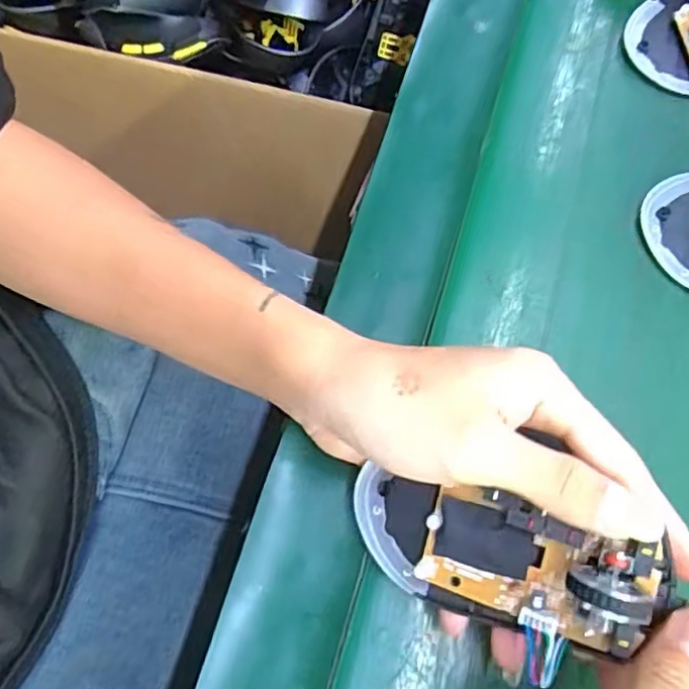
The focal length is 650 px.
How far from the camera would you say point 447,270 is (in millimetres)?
315

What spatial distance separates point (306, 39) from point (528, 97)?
0.261m

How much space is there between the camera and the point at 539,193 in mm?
330

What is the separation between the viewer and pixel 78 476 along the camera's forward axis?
0.308 meters

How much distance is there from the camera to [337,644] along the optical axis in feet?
0.857

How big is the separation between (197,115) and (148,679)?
39.8 cm

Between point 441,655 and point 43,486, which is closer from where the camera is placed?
point 441,655

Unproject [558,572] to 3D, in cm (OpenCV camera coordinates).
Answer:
(7.6, 8.0, 23.2)

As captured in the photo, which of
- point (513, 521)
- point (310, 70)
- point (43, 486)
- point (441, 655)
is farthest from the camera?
point (310, 70)

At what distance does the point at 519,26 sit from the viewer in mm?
357

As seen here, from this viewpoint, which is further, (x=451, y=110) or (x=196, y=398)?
(x=196, y=398)

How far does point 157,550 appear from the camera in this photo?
0.374m

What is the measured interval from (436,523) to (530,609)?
4.2 centimetres

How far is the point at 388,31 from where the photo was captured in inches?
20.37

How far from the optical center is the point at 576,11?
1.166 feet

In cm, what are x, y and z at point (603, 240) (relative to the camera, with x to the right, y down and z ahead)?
(12.9, -5.2, 32.2)

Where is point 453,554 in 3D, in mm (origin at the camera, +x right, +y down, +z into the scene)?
(41, 78, 246)

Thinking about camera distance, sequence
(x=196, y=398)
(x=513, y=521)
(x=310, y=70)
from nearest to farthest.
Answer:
(x=513, y=521)
(x=196, y=398)
(x=310, y=70)

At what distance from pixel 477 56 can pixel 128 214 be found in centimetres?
20.3

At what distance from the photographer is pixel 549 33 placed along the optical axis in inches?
13.86

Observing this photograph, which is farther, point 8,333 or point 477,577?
point 8,333

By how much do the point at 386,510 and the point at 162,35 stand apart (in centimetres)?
41.1

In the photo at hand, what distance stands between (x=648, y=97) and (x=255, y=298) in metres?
0.247
